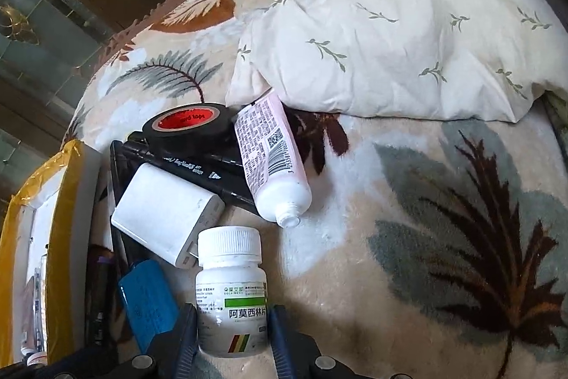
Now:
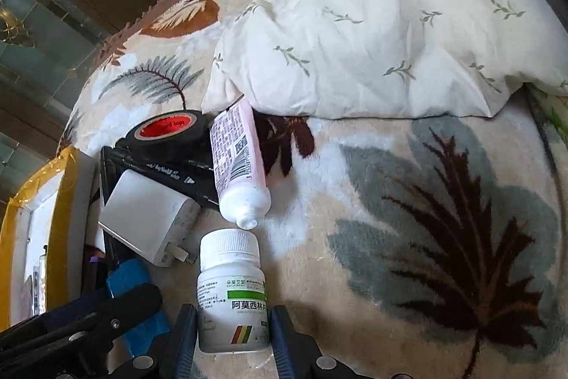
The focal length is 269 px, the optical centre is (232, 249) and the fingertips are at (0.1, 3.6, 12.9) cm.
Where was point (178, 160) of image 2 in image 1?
[200, 155]
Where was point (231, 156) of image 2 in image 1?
[263, 150]
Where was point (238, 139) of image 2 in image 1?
[271, 132]
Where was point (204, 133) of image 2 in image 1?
[228, 127]
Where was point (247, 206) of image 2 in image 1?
[289, 203]
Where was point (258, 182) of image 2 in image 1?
[300, 178]
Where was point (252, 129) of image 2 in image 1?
[286, 122]
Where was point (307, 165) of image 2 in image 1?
[343, 163]
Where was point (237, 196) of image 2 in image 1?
[278, 192]
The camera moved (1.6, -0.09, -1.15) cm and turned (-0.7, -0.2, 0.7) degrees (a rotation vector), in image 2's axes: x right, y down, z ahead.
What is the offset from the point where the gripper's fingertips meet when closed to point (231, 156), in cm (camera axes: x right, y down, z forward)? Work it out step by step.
Same point in image 1: (263, 150)
Lens distortion: small
Corrected for the turn = (263, 150) rotated by (0.7, 0.2, -0.7) degrees = (263, 146)
Parallax in x = 263 - 231 = 32 px
Pixels from centre = 263 - 232 = 31 px
Depth = (focal length · move right - pixels from centre · move ahead) / parallax = (269 · 1.6 - 31 · (-1.15)) / 32 = (430.4 - (-35.65)) / 32 = 466.05 / 32 = 14.6 cm
Right of the camera ≈ -0.1 cm
Down from the camera ≈ -5.3 cm
From the fingertips = (right, down, depth) - fingertips = (-0.1, -5.3, 14.6) - (0.1, 3.6, 12.9) = (-0.2, -8.9, 1.7) cm
Between the fingers? no
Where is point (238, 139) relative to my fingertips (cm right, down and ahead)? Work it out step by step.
Same point in image 1: (271, 132)
Lens distortion: small
Corrected for the turn = (271, 132) rotated by (0.7, 0.2, -0.7) degrees = (271, 128)
Parallax in x = 271 - 238 = 33 px
Pixels from centre = 271 - 232 = 39 px
Depth = (focal length · move right - pixels from centre · move ahead) / parallax = (269 · 1.6 - 39 · (-1.15)) / 33 = (430.4 - (-44.85)) / 33 = 475.25 / 33 = 14.4 cm
Right of the camera ≈ 0.3 cm
Down from the camera ≈ -6.3 cm
From the fingertips = (right, down, depth) - fingertips = (0.3, -6.3, 14.4) - (0.1, 3.6, 12.9) = (0.2, -9.9, 1.5) cm
Between the fingers? no
